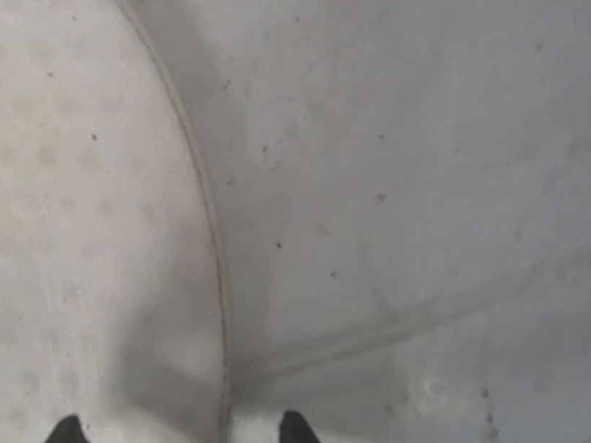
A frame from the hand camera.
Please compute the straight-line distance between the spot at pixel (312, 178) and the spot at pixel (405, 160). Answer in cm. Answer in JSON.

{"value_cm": 1.7}

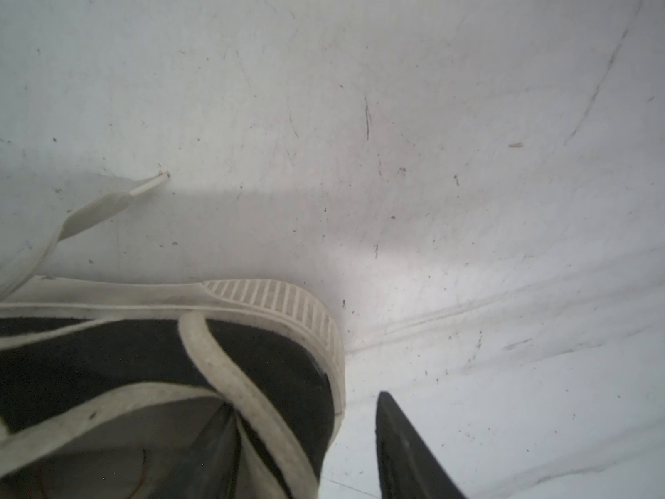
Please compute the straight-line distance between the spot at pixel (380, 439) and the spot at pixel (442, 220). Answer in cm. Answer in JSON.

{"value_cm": 9.9}

